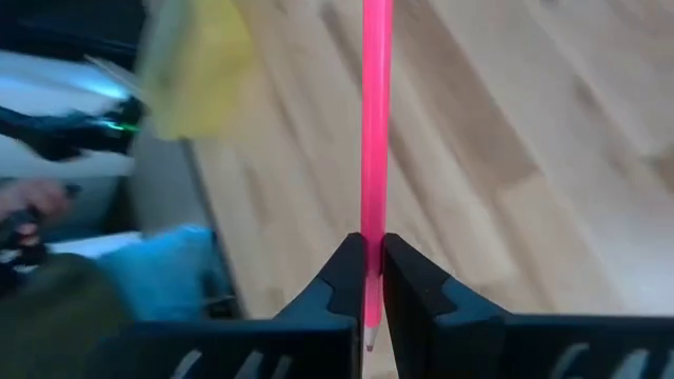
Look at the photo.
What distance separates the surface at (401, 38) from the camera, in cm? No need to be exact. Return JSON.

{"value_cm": 27}

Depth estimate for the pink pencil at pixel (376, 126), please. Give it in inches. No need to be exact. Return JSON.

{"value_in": 4}

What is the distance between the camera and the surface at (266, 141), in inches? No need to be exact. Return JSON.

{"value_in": 16}

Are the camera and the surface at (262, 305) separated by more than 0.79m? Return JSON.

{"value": false}

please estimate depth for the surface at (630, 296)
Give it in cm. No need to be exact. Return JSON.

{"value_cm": 18}

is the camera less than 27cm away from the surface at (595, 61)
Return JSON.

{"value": true}

